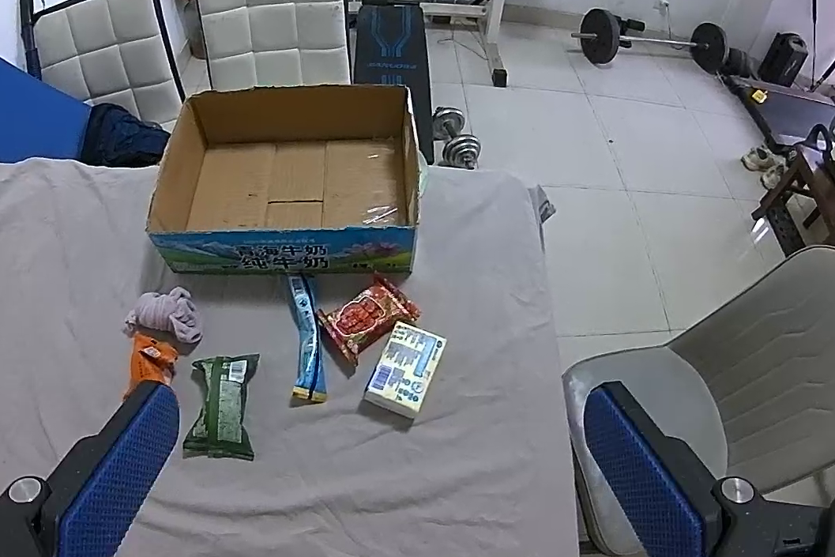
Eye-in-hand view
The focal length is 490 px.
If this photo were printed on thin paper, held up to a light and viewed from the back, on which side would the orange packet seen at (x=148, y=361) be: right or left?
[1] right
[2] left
[1]
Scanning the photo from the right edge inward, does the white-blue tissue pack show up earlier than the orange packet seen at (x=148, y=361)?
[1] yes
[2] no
[1]
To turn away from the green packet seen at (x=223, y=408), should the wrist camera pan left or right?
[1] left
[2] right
[2]
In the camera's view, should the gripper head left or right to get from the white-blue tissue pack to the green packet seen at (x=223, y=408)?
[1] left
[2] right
[1]
